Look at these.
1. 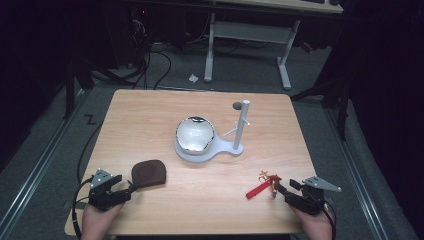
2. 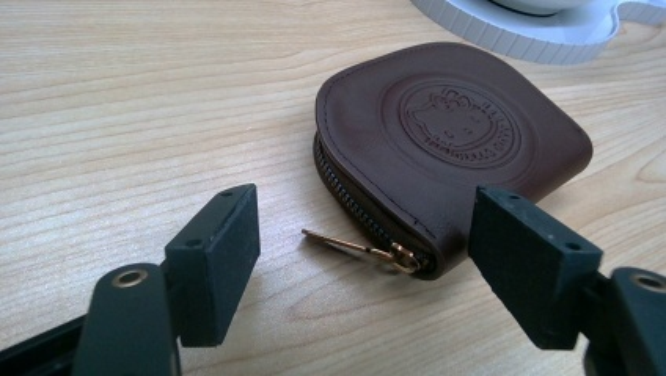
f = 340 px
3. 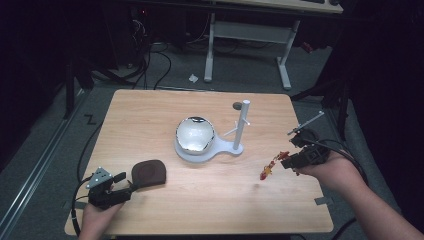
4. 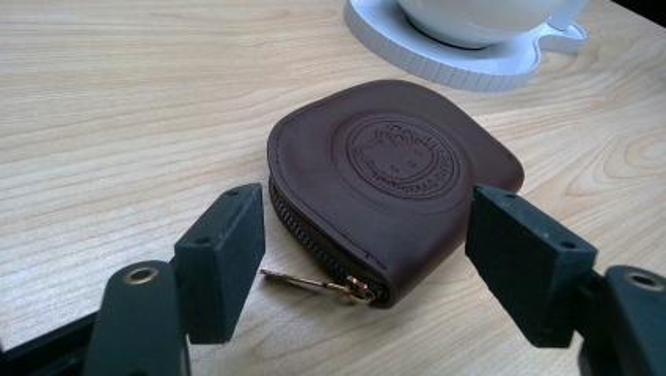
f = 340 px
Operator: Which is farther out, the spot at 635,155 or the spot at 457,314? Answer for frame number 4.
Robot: the spot at 635,155
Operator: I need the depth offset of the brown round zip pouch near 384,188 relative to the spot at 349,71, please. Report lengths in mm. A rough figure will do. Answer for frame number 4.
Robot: -98 mm
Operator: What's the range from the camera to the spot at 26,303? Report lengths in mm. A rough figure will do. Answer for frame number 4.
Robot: 105 mm
